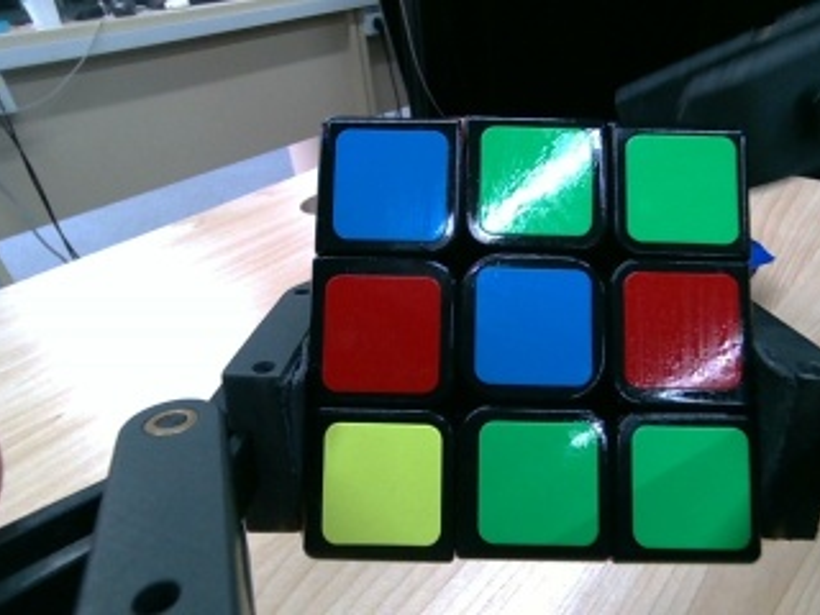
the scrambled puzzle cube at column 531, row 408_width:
6.1 cm.
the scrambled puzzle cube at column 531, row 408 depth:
7.6 cm.
